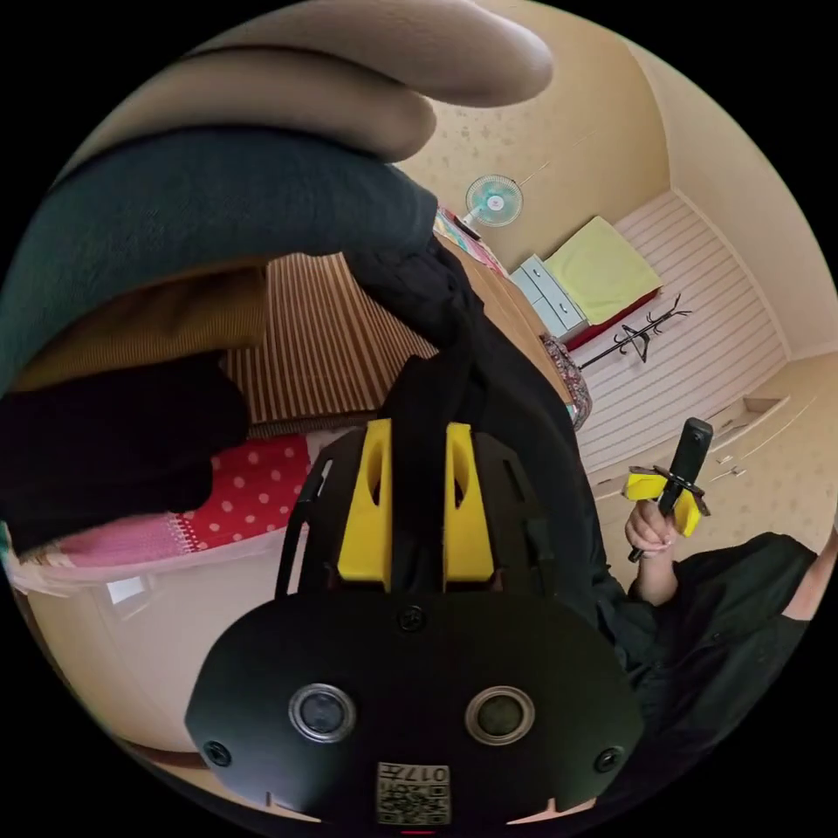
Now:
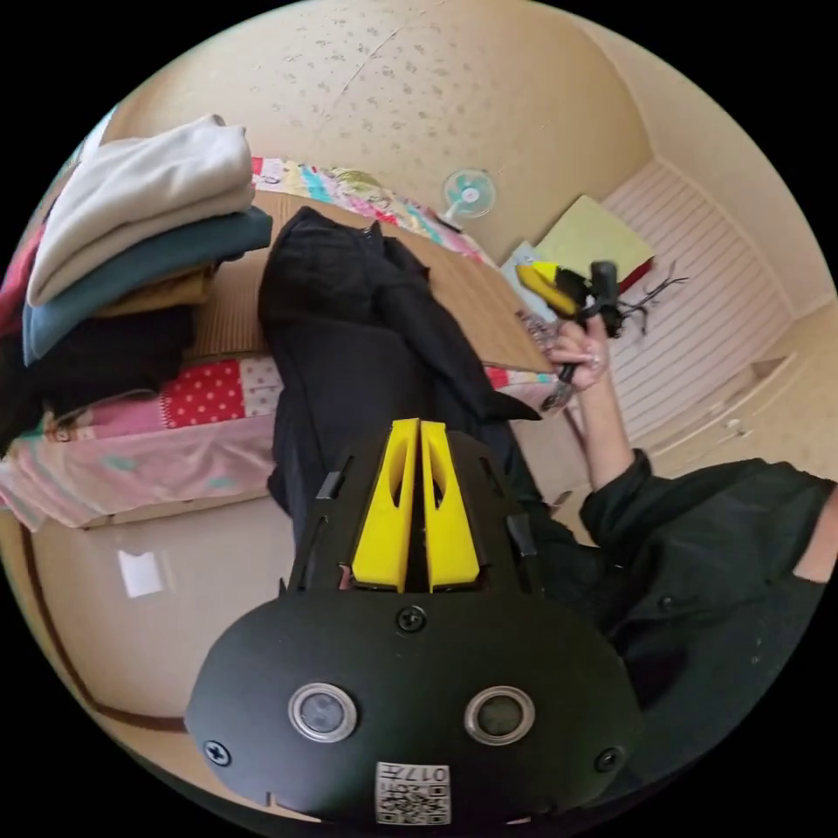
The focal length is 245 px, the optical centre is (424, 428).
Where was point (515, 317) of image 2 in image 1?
[540, 341]
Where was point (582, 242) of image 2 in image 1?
[591, 263]
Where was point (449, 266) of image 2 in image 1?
[482, 281]
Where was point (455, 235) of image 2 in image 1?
[475, 242]
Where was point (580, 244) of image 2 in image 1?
[588, 265]
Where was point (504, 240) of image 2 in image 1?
[514, 251]
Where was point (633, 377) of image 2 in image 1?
[627, 399]
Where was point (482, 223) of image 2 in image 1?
[499, 233]
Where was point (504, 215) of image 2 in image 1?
[521, 226]
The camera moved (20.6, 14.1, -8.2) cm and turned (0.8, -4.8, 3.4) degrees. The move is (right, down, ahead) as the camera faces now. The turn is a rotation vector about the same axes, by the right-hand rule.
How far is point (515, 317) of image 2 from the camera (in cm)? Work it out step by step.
Same point in image 1: (540, 341)
Lens distortion: too large to triangulate
Depth by eye ≈ 135.2 cm
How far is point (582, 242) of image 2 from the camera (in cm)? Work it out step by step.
Same point in image 1: (591, 263)
Lens distortion: too large to triangulate
Depth by eye ≈ 219.6 cm
